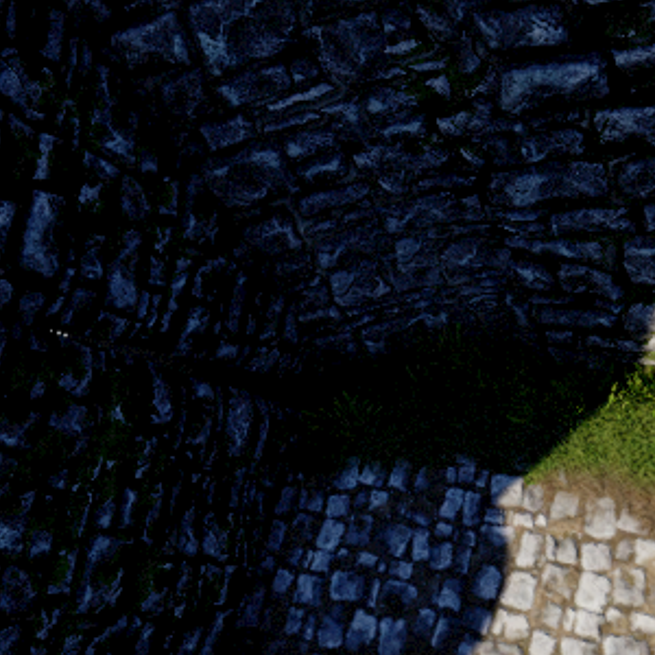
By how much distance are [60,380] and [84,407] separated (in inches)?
12.4

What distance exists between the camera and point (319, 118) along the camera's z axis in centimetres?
620

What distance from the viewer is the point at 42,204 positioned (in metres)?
5.54

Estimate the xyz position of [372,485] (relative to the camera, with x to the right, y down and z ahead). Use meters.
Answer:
(0.53, 1.77, 7.74)

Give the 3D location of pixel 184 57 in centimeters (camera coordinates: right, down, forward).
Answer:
(-116, -223, 595)

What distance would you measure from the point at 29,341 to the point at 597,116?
15.8 feet

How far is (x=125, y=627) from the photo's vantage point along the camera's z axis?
6.38m

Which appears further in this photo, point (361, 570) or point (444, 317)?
point (444, 317)

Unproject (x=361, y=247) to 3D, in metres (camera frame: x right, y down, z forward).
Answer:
(0.38, -0.81, 7.16)

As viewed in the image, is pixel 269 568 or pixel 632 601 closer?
pixel 632 601

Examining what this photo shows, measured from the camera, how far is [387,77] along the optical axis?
5777 mm

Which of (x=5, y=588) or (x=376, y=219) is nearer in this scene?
(x=5, y=588)

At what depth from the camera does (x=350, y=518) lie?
25.1 feet

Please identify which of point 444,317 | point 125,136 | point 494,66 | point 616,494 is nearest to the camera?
point 494,66

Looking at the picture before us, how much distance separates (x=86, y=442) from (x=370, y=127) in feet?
11.9

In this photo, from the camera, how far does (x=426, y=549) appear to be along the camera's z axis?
7170 millimetres

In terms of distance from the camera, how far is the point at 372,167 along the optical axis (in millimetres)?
6433

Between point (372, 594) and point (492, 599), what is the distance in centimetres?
124

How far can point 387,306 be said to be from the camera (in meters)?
7.87

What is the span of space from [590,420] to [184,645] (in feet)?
15.4

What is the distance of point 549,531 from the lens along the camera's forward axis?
6.81 m

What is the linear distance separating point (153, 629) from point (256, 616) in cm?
128

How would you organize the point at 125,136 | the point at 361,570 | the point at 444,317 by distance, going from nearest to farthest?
the point at 125,136 → the point at 361,570 → the point at 444,317
